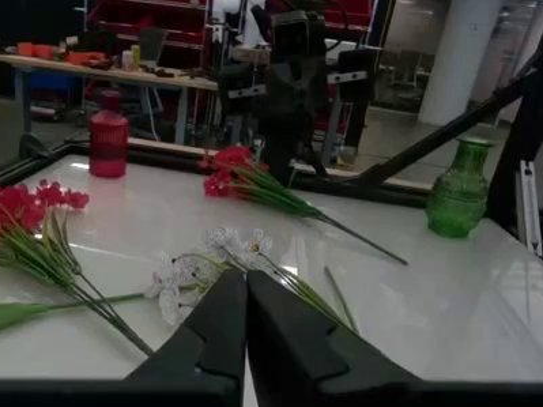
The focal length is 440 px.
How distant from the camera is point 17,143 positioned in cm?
345.4

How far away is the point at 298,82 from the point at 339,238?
0.206 m

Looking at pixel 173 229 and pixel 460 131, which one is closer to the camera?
pixel 173 229

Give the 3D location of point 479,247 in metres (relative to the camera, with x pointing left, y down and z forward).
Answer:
(-0.285, 0.061, 0.655)

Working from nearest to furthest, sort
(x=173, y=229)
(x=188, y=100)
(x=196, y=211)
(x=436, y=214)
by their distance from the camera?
(x=173, y=229) < (x=196, y=211) < (x=436, y=214) < (x=188, y=100)

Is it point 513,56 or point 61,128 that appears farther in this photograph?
point 513,56

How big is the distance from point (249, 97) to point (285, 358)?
53.4 centimetres

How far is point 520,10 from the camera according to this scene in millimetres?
5368

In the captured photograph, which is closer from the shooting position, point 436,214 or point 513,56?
point 436,214

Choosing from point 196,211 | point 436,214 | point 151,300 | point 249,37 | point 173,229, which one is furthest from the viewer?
point 249,37

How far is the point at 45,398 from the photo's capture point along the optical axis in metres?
0.032

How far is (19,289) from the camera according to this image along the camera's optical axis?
14.09 inches

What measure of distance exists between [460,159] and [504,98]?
14.4cm

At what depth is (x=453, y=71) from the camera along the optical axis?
5457 mm

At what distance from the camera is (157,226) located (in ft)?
1.743

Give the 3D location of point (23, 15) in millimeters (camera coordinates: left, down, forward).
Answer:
(2198, -1678, 3671)

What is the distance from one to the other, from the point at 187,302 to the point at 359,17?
437.9cm

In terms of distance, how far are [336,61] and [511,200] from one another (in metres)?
0.380

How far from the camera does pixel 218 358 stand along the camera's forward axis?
0.062 meters

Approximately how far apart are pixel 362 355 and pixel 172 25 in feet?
13.808

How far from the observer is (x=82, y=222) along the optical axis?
50.5 cm

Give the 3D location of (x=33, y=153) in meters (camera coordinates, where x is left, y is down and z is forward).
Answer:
(0.385, -0.082, 0.668)

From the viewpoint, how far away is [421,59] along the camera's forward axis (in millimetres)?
5483
